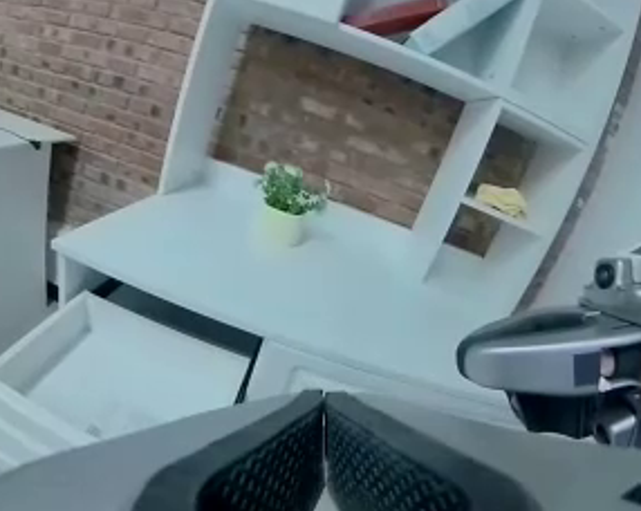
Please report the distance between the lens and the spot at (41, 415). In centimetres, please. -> About 26.9 cm
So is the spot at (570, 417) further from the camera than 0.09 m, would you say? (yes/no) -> Yes
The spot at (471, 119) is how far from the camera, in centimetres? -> About 80.7 cm
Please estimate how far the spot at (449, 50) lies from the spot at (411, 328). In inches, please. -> About 29.6 in
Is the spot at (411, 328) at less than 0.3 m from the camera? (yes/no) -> No
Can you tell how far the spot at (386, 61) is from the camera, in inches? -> About 31.3 in
